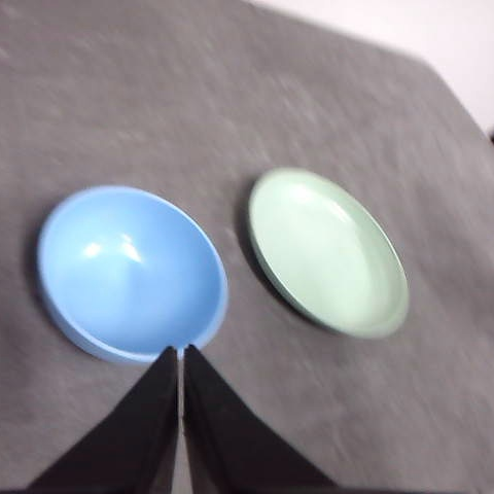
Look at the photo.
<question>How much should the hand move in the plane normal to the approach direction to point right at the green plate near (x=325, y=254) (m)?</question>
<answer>Shift 0.15 m right and 0.11 m down.</answer>
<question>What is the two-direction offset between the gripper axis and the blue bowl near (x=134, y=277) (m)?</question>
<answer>You'd move 0.04 m left and 0.08 m down.</answer>
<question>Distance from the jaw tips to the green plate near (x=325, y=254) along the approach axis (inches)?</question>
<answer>Still 14 in.</answer>
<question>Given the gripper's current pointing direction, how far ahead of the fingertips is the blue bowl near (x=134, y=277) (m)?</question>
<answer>0.24 m from the fingertips.</answer>
